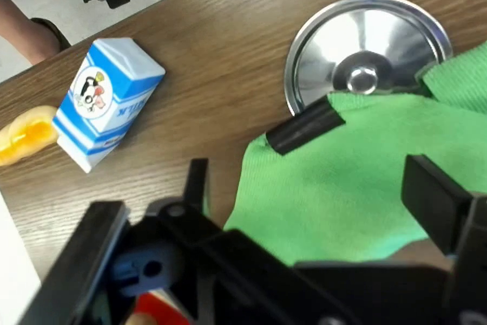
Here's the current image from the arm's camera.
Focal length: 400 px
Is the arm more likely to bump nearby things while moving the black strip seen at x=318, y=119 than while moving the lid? no
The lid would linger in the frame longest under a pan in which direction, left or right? right
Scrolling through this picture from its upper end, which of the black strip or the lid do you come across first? the lid
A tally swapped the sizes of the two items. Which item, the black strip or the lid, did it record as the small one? the lid
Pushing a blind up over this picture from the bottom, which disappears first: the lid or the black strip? the black strip
